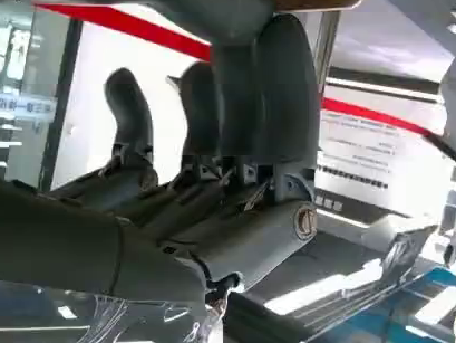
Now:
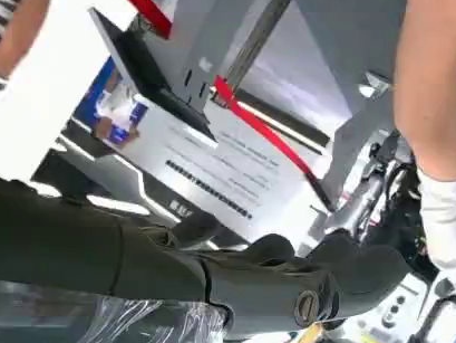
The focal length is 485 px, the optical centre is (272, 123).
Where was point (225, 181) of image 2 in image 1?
[350, 160]
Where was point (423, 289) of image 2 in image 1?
out of view
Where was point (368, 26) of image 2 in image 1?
out of view
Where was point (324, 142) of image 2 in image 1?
[435, 89]
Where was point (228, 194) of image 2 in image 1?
[357, 172]
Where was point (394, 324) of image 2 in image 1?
out of view
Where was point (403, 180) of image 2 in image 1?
out of view
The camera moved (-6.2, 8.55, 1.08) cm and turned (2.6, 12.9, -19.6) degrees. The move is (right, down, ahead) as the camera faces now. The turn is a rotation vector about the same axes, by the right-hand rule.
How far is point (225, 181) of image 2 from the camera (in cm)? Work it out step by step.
Match in image 1: (350, 160)
Lens distortion: small
With the camera's turn undone = (350, 160) rotated by (-2.6, -12.9, 19.6) degrees = (222, 187)
Shift in y = 187 - 181 = 6 px, too small to triangulate
Depth ≈ 773.4 cm
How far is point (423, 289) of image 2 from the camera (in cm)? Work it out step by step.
Match in image 1: out of view, so can't triangulate
Depth ≈ 183.3 cm
